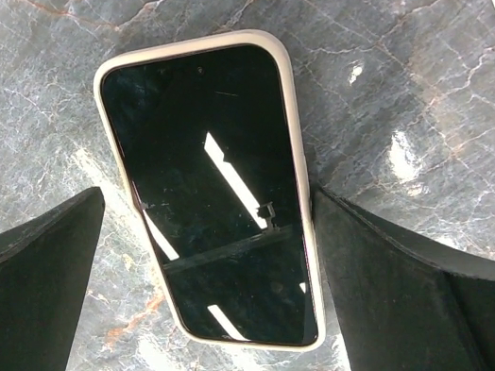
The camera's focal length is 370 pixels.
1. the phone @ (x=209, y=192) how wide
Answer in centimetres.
7.6
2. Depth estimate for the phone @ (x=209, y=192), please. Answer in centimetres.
15.0
